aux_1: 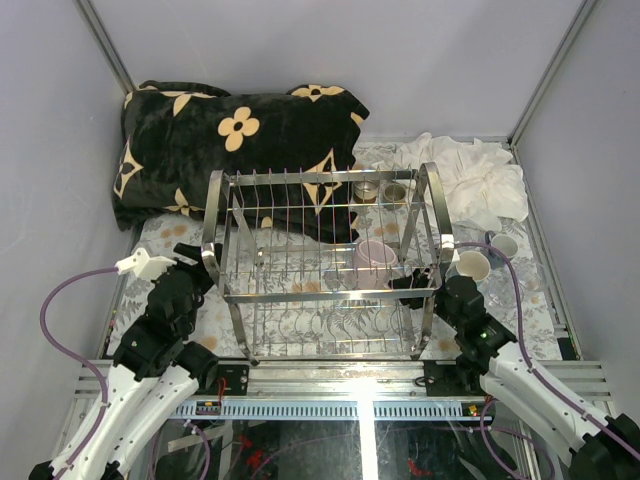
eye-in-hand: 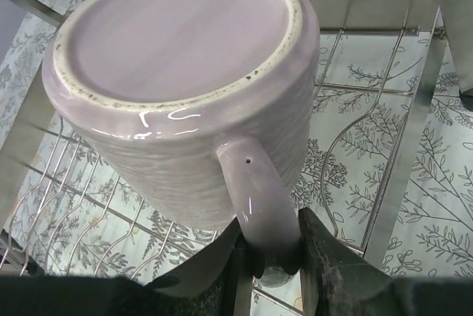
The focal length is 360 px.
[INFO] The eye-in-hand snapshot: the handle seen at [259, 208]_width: 0.017 m
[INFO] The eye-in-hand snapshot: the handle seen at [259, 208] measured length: 0.044 m
